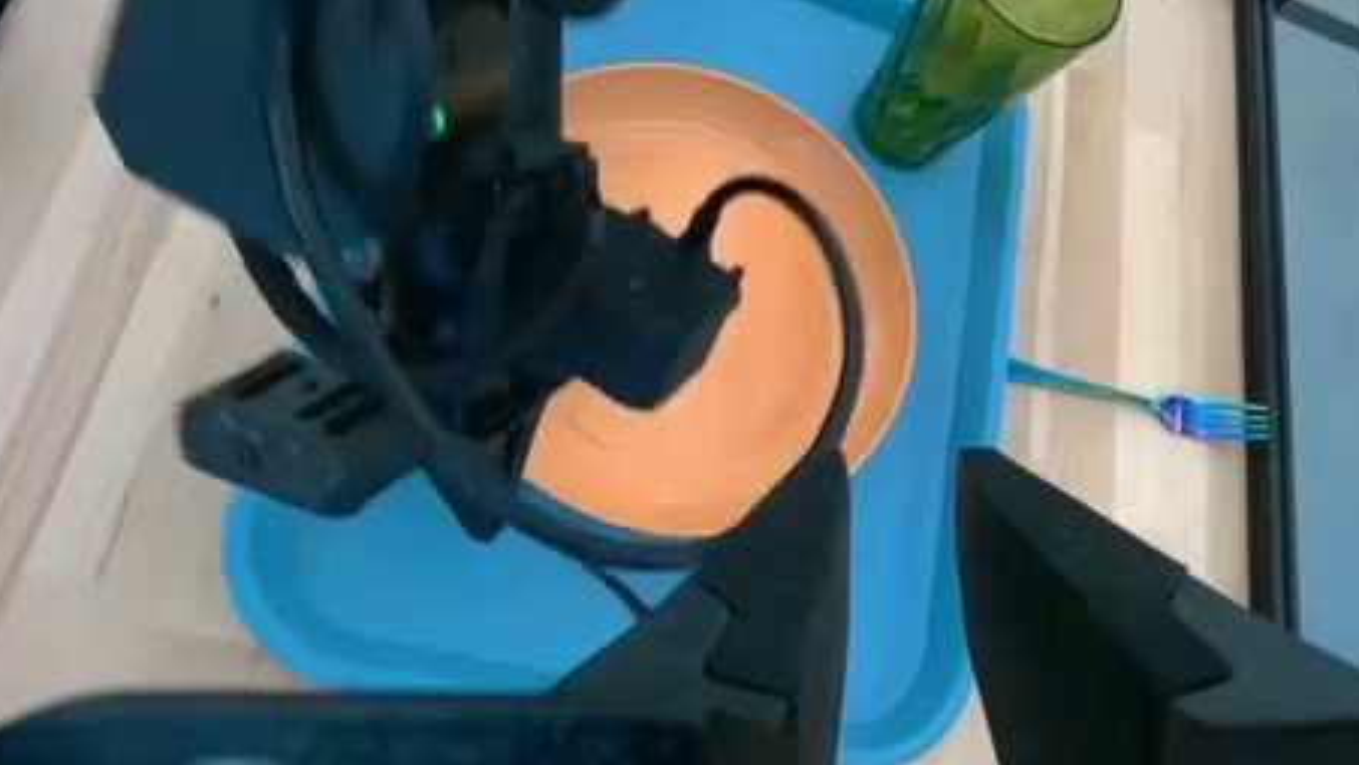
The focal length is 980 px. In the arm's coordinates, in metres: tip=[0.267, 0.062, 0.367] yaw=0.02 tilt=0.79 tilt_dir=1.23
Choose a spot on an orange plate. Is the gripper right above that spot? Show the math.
Orange plate: pixel (667, 468)
Where the gripper would land: (538, 671)
Offset right in the image ≈ 0.051 m
Offset up in the image ≈ 0.095 m
Image right, in the arm's axes = (cos(yaw), sin(yaw)) = (cos(0.02), sin(0.02)) = (1.000, 0.020)
Image up, in the arm's axes = (-sin(yaw), cos(yaw)) = (-0.020, 1.000)
Move = offset right × image right + offset up × image up = 0.051 × (1.000, 0.020) + 0.095 × (-0.020, 1.000) = (0.049, 0.096) m
Goal = tip + move = (0.267, 0.062) + (0.049, 0.096) = (0.316, 0.158) m
Distance to move = √(0.049² + 0.096²) = 0.108 m
Lined up (within 0.02 m)? 0.108 ≥ 0.02, so no
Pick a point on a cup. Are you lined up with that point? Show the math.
Cup: pixel (1016, 4)
Where the gripper would land: (538, 671)
Offset right in the image ≈ 0.188 m
Offset up in the image ≈ 0.313 m
Image right, in the arm's axes = (cos(yaw), sin(yaw)) = (cos(0.02), sin(0.02)) = (1.000, 0.020)
Image up, in the arm's axes = (-sin(yaw), cos(yaw)) = (-0.020, 1.000)
Move = offset right × image right + offset up × image up = 0.188 × (1.000, 0.020) + 0.313 × (-0.020, 1.000) = (0.182, 0.317) m
Goal = tip + move = (0.267, 0.062) + (0.182, 0.317) = (0.449, 0.379) m
Distance to move = √(0.182² + 0.317²) = 0.366 m
Lined up (within 0.02 m)? 0.366 ≥ 0.02, so no
